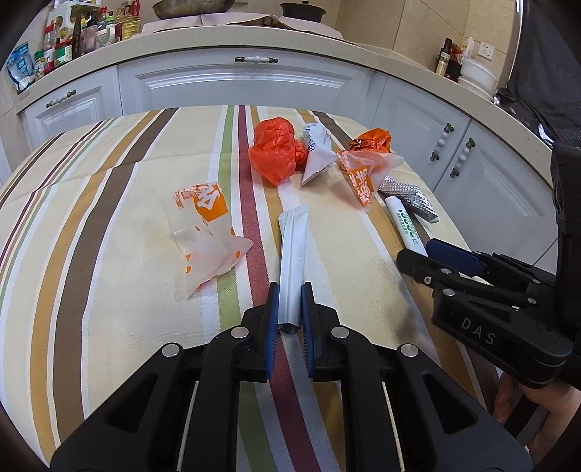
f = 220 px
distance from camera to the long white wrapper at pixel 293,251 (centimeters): 14.0
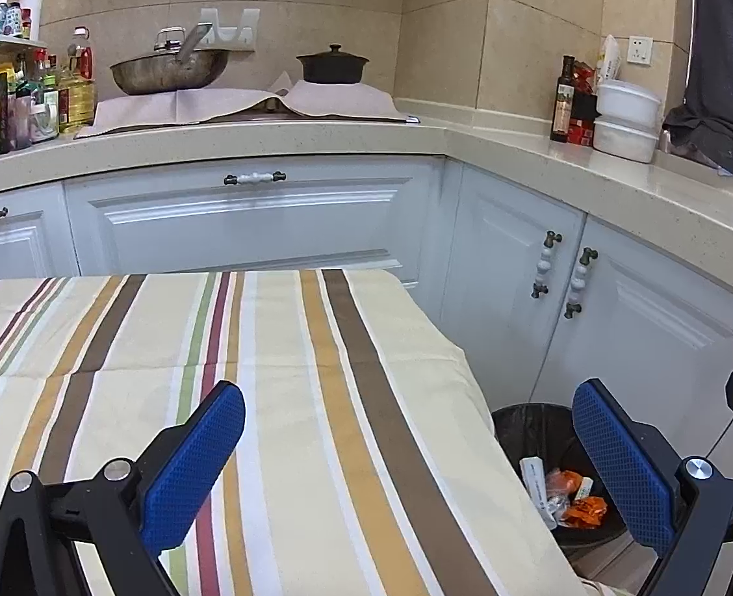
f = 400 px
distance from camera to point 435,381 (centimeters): 36.3
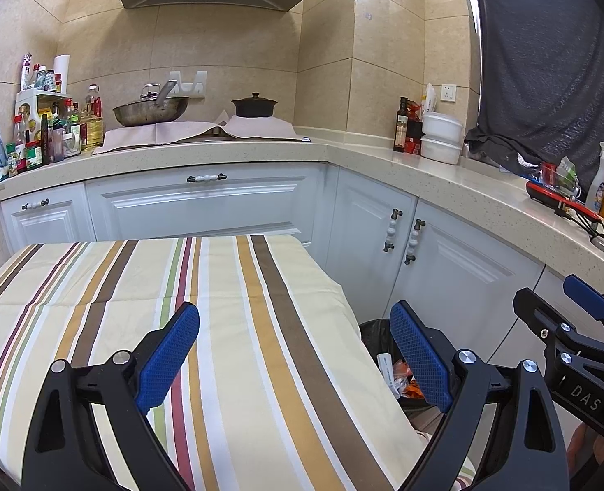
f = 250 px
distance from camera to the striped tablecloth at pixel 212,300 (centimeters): 34.9
